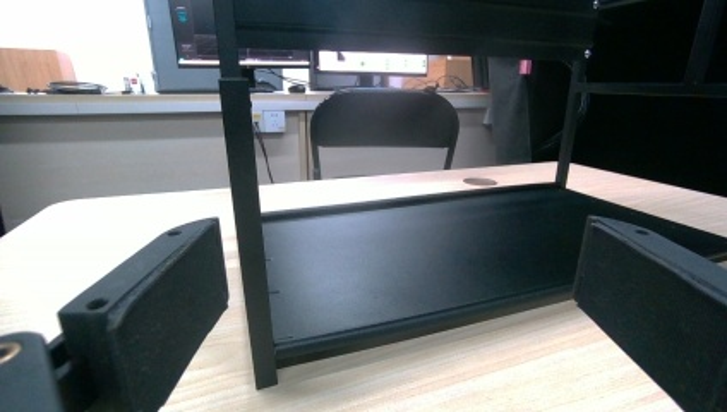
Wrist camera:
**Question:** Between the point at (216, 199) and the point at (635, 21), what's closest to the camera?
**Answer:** The point at (216, 199) is nearer.

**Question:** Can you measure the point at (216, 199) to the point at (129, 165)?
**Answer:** That's roughly 1.08 metres.

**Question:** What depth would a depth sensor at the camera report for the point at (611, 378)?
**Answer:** Around 0.19 metres.

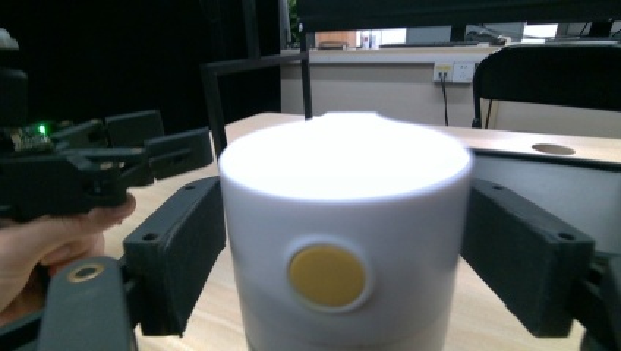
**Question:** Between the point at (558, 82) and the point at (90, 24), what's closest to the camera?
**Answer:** The point at (558, 82) is nearer.

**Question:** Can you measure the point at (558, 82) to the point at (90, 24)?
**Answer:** That's roughly 1.52 metres.

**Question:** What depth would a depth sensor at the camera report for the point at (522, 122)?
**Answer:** Around 1.41 metres.

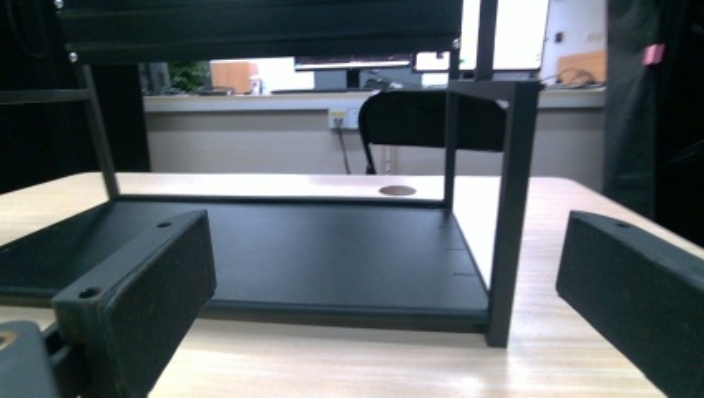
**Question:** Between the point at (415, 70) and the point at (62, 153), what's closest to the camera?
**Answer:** The point at (62, 153) is nearer.

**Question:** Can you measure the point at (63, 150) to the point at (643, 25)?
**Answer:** That's roughly 2.03 metres.

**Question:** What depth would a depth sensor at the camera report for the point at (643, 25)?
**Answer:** Around 1.10 metres.

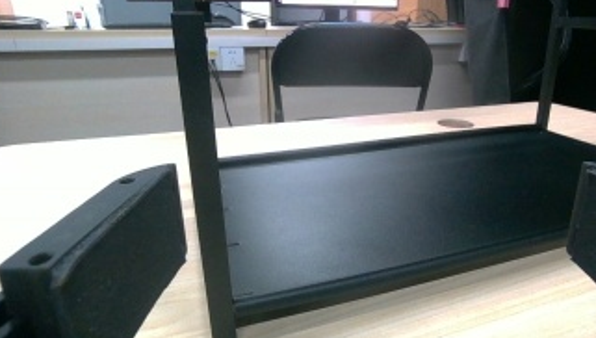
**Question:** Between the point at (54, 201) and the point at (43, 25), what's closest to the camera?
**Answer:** The point at (54, 201) is nearer.

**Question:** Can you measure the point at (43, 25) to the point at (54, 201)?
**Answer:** That's roughly 1.29 metres.

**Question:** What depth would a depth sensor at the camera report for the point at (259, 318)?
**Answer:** Around 0.21 metres.

